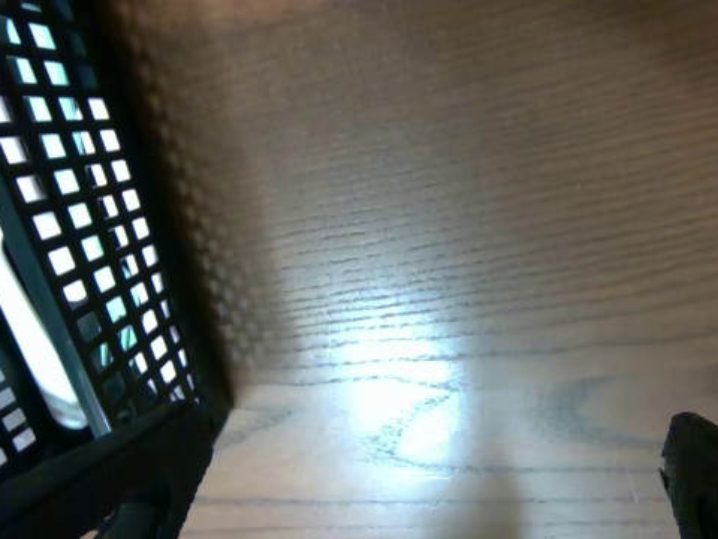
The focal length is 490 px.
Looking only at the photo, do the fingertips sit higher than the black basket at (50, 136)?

No.

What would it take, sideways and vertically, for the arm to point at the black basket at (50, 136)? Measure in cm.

13.1 centimeters left and 4.4 centimeters up.

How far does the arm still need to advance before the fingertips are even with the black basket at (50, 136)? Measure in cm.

9.5 centimeters from the fingertips.

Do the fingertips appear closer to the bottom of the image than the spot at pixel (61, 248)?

Yes.

